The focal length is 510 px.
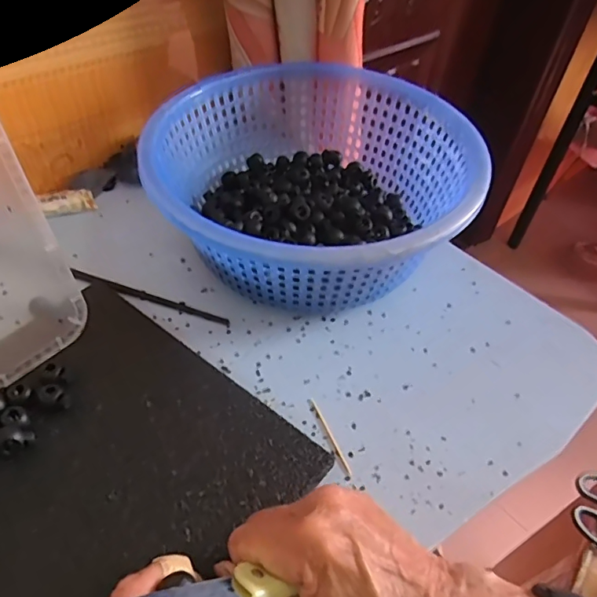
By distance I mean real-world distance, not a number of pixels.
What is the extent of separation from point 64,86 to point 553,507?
110.3 cm

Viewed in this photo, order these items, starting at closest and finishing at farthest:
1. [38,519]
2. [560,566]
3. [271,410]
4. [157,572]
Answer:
[157,572] < [38,519] < [271,410] < [560,566]

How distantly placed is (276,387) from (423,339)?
12.8 cm

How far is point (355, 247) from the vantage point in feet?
1.068

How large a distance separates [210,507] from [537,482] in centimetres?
100.8

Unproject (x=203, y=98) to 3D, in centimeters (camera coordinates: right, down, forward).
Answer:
(-8.9, -18.7, 47.6)

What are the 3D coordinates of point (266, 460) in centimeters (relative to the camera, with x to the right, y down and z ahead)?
(-2.1, 10.5, 32.9)

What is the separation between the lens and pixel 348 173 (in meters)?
0.521

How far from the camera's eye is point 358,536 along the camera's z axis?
23.8cm

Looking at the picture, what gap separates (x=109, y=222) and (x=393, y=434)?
13.16 inches

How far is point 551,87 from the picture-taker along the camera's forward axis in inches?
51.88

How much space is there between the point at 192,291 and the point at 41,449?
0.172 metres

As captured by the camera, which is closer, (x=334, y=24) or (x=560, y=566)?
(x=334, y=24)

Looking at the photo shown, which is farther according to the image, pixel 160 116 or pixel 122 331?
pixel 160 116

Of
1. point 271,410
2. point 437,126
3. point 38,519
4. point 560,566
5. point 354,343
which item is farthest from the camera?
point 560,566

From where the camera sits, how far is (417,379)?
1.277 feet

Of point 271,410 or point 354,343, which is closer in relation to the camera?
point 271,410

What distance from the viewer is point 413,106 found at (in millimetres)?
488

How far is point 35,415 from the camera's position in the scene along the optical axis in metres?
0.334

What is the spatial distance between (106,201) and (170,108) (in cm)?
13.2

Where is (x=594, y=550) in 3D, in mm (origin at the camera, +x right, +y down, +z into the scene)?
(318, 271, 549)

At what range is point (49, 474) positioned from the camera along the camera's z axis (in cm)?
31.5

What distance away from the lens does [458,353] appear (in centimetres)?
40.6
